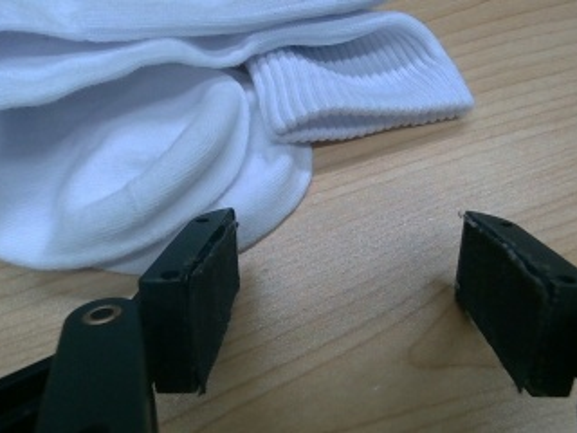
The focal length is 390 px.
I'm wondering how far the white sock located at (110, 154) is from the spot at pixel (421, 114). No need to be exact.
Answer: 0.10 m
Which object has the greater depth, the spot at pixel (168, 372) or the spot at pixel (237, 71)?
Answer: the spot at pixel (237, 71)
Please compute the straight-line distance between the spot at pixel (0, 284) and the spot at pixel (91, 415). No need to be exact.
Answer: 0.08 m
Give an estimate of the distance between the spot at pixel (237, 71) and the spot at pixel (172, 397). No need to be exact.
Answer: 0.10 m
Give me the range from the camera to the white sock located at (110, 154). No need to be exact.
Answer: 0.12 m
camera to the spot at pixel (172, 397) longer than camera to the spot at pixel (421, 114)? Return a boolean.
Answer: false
